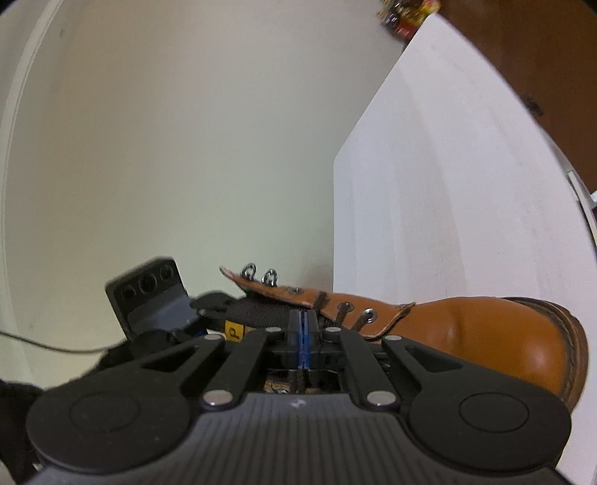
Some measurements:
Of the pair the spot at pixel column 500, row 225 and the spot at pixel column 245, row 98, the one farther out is the spot at pixel column 245, row 98.
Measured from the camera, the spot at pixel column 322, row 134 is 165 centimeters away.
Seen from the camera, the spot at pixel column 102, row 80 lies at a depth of 120 centimeters.
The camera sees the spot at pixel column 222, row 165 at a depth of 158 centimeters.
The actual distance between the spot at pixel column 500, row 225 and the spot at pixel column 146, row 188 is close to 178 centimeters.
